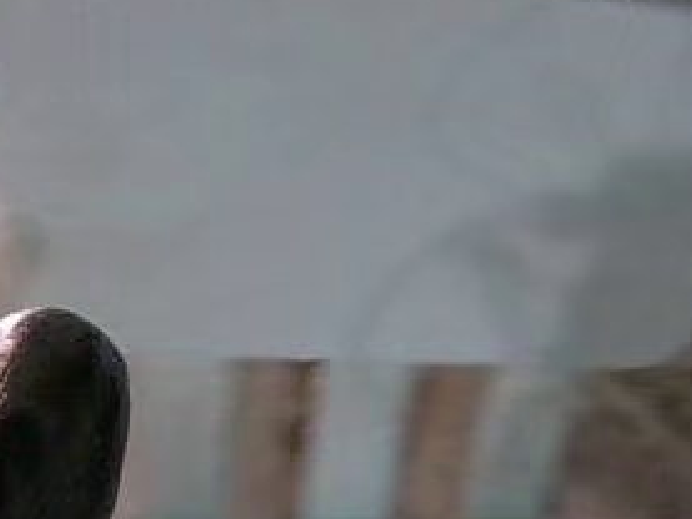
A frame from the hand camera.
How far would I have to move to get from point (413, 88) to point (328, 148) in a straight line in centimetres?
4.4 cm.

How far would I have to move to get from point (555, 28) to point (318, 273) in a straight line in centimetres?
14.9 cm.

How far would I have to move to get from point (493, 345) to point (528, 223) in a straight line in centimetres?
6.9 cm.

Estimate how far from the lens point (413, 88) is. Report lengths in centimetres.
42.7 cm.

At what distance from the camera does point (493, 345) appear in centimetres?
49.8 cm.

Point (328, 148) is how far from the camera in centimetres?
43.6 cm.

